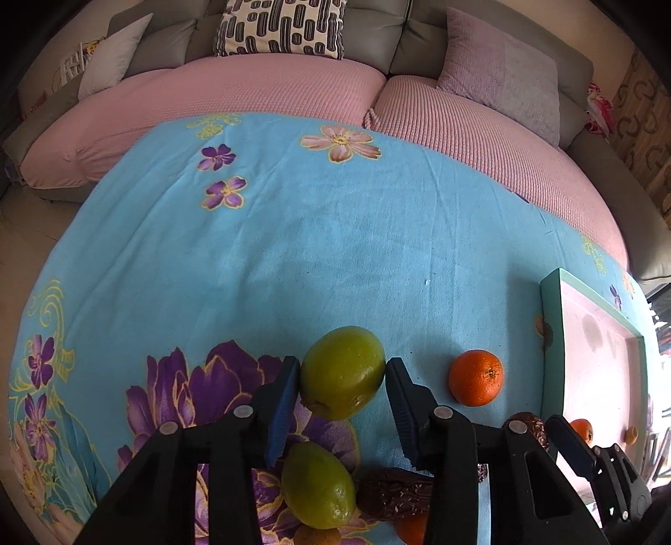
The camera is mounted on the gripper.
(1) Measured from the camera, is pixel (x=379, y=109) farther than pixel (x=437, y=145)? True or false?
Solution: true
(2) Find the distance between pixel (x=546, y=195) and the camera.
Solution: 318 mm
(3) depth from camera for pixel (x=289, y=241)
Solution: 187 mm
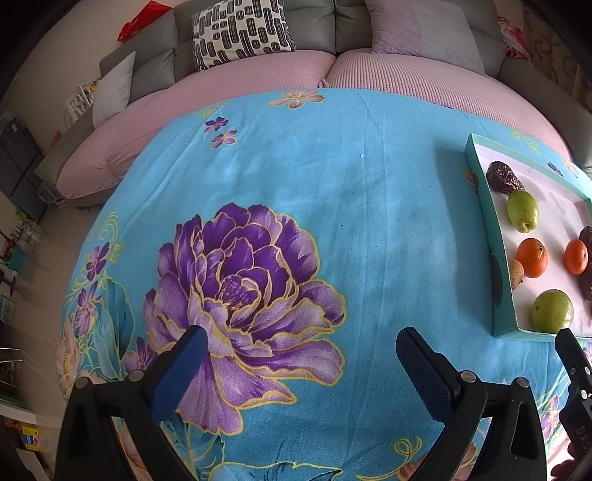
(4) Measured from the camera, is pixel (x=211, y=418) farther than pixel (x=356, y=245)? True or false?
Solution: false
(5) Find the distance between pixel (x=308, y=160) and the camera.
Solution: 227 mm
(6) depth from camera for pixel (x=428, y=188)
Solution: 191 mm
